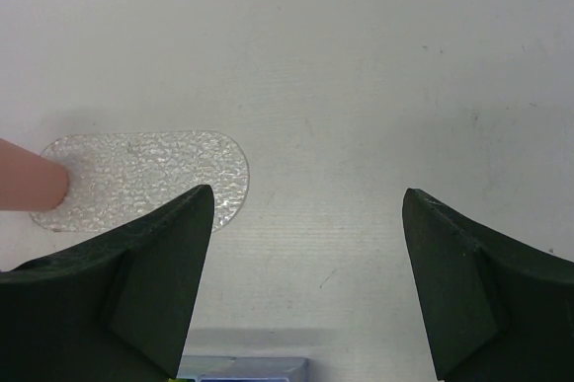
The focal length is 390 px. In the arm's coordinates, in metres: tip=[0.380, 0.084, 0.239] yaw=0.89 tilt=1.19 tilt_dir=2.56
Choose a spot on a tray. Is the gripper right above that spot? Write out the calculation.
Tray: at (148, 174)
Spot straight below the gripper: (369, 242)
Error right in the image ≈ -0.249 m
Error up in the image ≈ 0.080 m
Image right, in the arm's axes = (cos(yaw), sin(yaw)) = (cos(0.89), sin(0.89)) = (0.629, 0.777)
Image up, in the arm's axes = (-sin(yaw), cos(yaw)) = (-0.777, 0.629)
Move = error right × image right + error up × image up = -0.249 × (0.629, 0.777) + 0.080 × (-0.777, 0.629) = (-0.219, -0.143) m
Target = tip + move = (0.380, 0.084) + (-0.219, -0.143) = (0.161, -0.059) m
Length of the move = √((-0.219)² + (-0.143)²) = 0.262 m
Lined up (within 0.02 m)? 0.262 ≥ 0.02, so no
